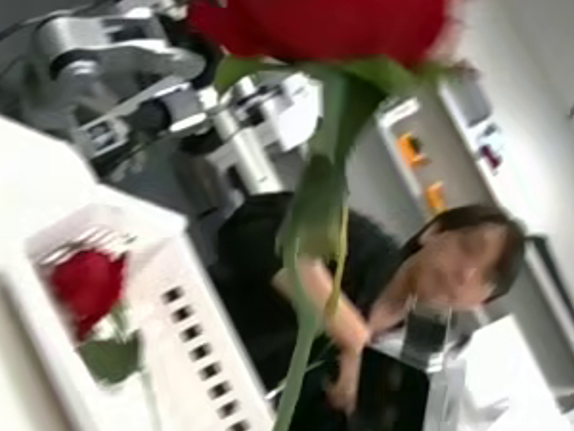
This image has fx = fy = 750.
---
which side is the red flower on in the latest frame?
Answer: left
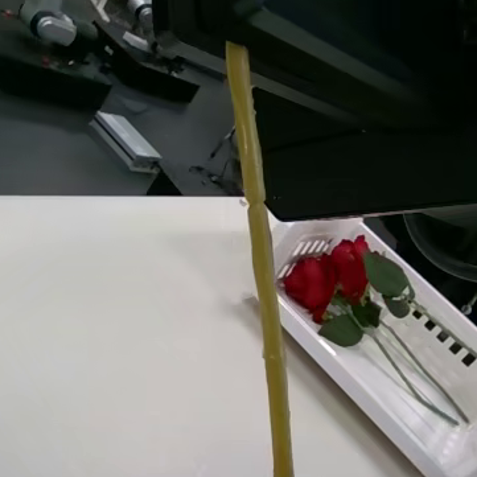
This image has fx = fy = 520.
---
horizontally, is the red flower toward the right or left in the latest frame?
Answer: right
